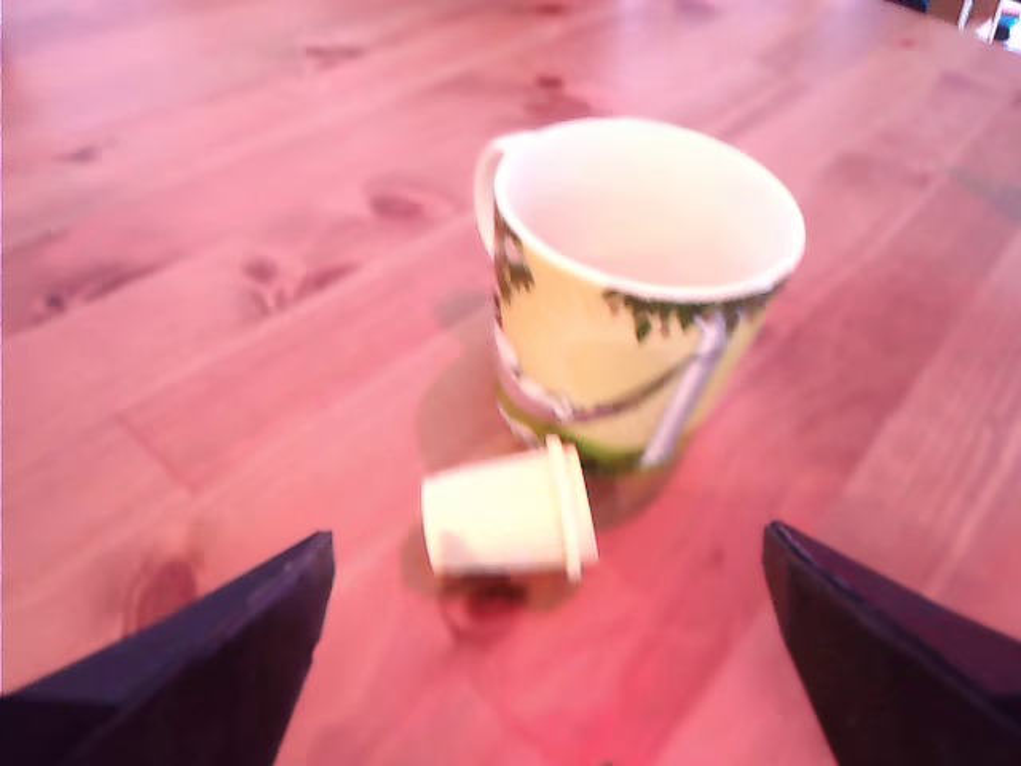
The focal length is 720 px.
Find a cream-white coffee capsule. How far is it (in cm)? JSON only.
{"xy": [511, 511], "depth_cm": 18.5}
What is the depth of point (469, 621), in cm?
19.2
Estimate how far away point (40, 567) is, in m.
0.189
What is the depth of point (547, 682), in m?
0.183
